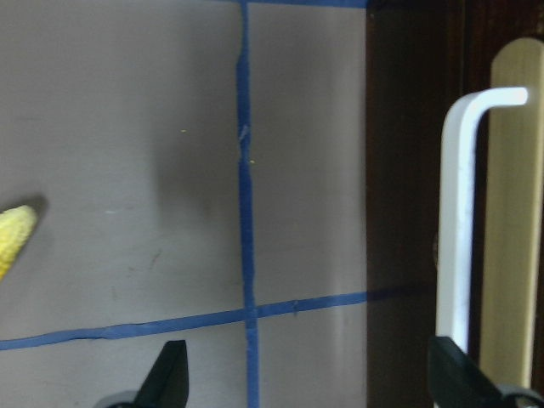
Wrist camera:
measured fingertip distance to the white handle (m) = 0.12
